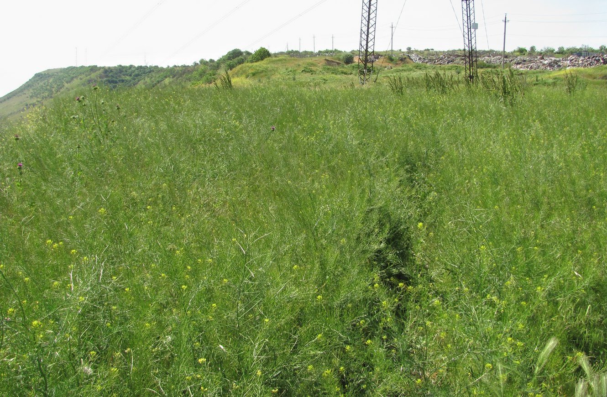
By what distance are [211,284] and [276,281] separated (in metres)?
0.41

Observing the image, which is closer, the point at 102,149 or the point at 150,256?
the point at 150,256

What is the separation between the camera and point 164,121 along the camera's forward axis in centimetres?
604

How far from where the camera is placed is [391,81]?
10.7m

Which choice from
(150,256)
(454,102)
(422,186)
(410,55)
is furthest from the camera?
(410,55)

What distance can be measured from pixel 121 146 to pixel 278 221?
3.12m

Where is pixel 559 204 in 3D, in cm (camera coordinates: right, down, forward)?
(240, 6, 326)

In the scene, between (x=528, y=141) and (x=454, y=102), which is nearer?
(x=528, y=141)

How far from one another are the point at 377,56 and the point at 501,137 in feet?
150

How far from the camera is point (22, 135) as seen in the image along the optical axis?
5.61 metres

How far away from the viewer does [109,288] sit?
203 centimetres

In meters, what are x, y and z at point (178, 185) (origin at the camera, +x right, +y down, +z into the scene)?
(-1.44, -0.14, 4.02)

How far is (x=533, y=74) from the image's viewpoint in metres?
28.4

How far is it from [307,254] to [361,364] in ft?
2.95

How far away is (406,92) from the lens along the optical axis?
9.07 meters

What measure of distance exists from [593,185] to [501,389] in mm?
2979

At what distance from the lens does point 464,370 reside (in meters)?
1.79

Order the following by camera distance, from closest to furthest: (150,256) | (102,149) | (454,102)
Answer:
(150,256) → (102,149) → (454,102)

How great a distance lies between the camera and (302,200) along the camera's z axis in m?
3.39

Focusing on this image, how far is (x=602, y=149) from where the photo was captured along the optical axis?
14.9ft

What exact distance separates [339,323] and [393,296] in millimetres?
556

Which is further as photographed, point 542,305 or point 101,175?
point 101,175

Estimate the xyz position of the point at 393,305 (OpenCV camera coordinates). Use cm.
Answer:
(61, 73, 238)
